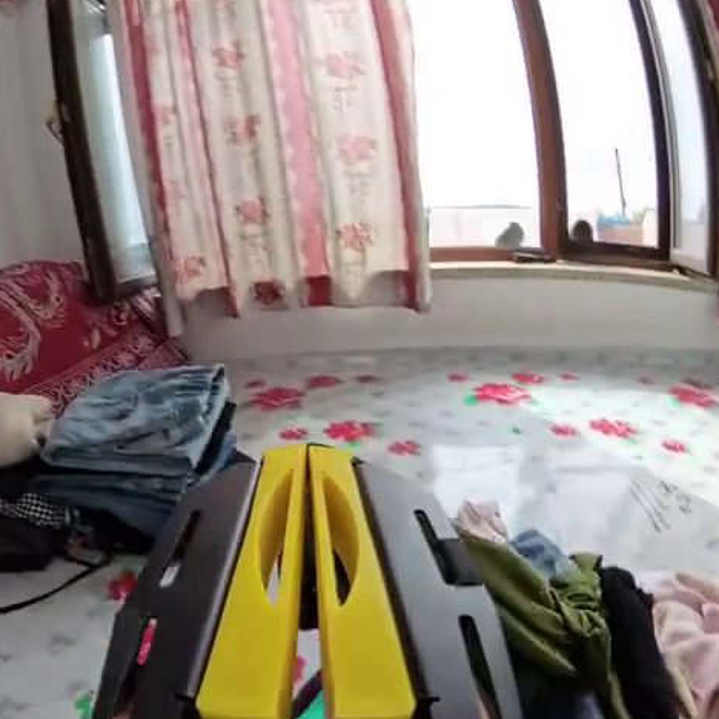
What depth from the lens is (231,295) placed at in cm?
189.3

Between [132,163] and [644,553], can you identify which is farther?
[132,163]

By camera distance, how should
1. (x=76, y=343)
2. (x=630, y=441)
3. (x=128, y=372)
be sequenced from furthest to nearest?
(x=76, y=343), (x=630, y=441), (x=128, y=372)

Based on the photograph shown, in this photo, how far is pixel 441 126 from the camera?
6.235 feet

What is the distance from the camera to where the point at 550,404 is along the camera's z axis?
1.45 m

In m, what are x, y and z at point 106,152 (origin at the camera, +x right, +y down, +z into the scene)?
(-1.033, -0.957, 1.591)

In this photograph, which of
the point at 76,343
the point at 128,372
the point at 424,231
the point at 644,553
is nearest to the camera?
the point at 644,553

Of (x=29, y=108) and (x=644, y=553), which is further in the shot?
(x=29, y=108)

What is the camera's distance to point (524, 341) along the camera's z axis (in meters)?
1.97

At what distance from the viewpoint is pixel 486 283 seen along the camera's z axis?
1881 mm

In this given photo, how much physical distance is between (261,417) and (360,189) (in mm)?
1005

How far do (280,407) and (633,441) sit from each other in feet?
3.87

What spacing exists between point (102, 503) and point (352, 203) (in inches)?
58.36

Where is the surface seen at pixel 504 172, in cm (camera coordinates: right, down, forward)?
(70.1, -89.9, 197.0)

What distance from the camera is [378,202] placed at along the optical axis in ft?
5.79

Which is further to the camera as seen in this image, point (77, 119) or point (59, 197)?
point (59, 197)

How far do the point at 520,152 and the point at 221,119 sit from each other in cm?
133.4

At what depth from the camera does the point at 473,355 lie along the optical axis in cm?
194.3

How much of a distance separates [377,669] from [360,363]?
6.251ft

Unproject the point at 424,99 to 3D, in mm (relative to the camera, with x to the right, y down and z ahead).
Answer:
(330, -1197, 1843)

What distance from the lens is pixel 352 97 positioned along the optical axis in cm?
162.4

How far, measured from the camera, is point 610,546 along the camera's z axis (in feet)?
2.48

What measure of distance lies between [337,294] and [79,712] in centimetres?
171.4
